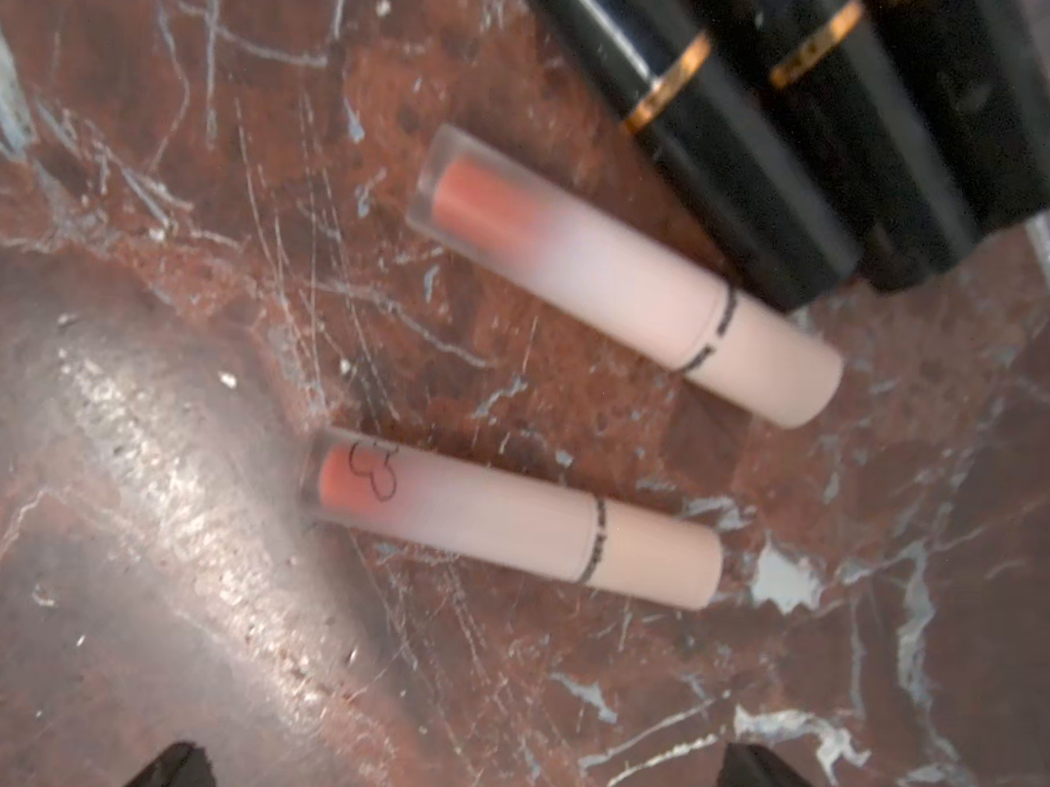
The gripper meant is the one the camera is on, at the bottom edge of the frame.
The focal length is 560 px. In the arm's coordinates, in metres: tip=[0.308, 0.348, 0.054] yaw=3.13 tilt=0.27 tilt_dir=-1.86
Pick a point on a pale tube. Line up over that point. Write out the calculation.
Pale tube: at (374, 484)
Spot straight below the gripper: (453, 626)
Error right in the image ≈ -0.016 m
Error up in the image ≈ 0.040 m
Image right, in the arm's axes = (cos(yaw), sin(yaw)) = (cos(3.13), sin(3.13)) = (-1.000, 0.012)
Image up, in the arm's axes = (-sin(yaw), cos(yaw)) = (-0.012, -1.000)
Move = error right × image right + error up × image up = -0.016 × (-1.000, 0.012) + 0.040 × (-0.012, -1.000) = (0.016, -0.040) m
New position = tip + move = (0.308, 0.348) + (0.016, -0.040) = (0.324, 0.308) m
Distance to move = √(0.016² + (-0.040)²) = 0.043 m
Lined up before moving (within 0.02 m)? 0.043 ≥ 0.02, so no
